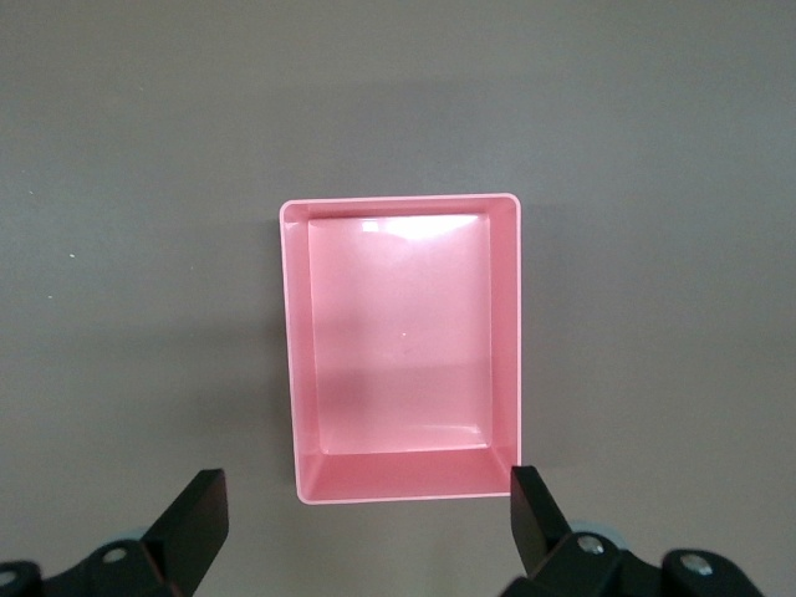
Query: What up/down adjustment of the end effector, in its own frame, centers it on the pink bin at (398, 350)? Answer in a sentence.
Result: In the gripper frame, the vertical correction needed to align with the pink bin at (398, 350) is 5.1 centimeters down.
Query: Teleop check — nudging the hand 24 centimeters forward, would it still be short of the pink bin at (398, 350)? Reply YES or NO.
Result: YES.
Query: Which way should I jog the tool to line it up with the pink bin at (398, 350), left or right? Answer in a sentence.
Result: Relative to the end effector, the pink bin at (398, 350) falls on the right.
